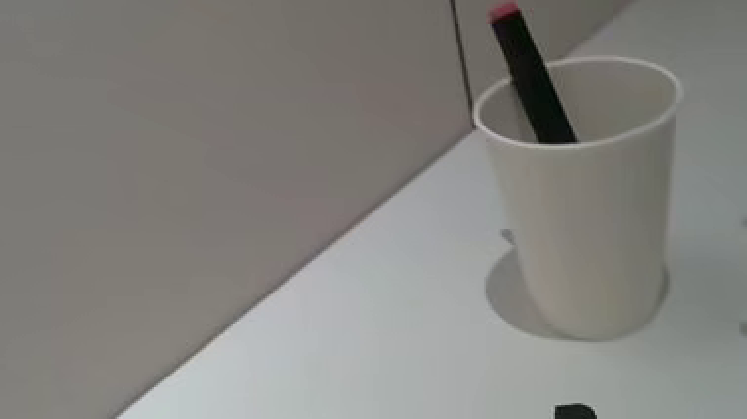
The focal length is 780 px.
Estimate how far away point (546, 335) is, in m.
0.38
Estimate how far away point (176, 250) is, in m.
0.41
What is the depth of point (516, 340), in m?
0.38
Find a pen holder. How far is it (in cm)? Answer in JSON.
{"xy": [585, 202], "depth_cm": 32.0}
